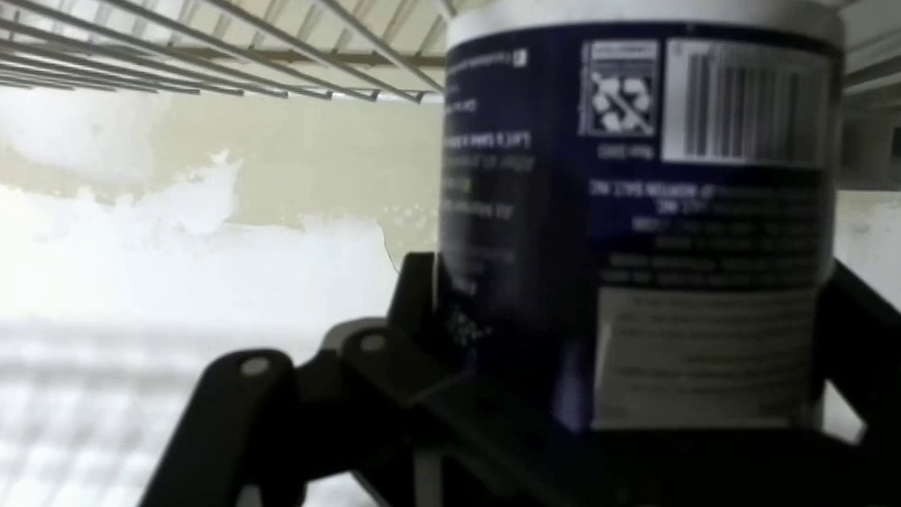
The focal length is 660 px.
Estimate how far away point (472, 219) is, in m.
0.125
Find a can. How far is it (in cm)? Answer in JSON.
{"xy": [643, 94], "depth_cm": 10.9}
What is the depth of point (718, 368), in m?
0.112
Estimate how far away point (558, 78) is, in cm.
11.2
